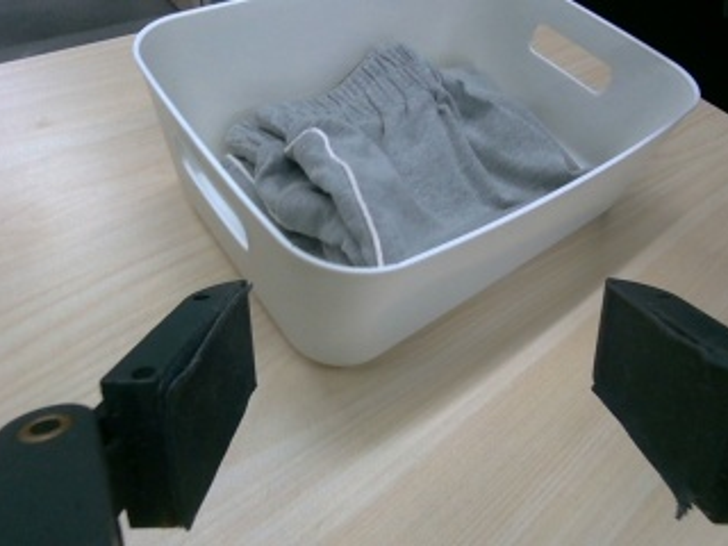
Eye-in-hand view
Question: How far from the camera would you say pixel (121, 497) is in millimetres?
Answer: Pixel (121, 497) has a depth from the camera of 68 mm.

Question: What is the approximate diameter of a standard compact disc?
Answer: A standard compact disc is approximately 12 centimetres in diameter.

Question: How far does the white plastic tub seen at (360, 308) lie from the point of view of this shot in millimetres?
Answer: The picture puts the white plastic tub seen at (360, 308) at a depth of 196 mm.

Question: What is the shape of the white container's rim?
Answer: The rim is a rectangle with rounded corners.

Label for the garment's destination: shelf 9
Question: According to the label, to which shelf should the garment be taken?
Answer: The garment should be taken to shelf 9.

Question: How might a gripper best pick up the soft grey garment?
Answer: Pinch a raised fold and lift gently.

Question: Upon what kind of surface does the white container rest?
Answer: On a light wood-grained surface.

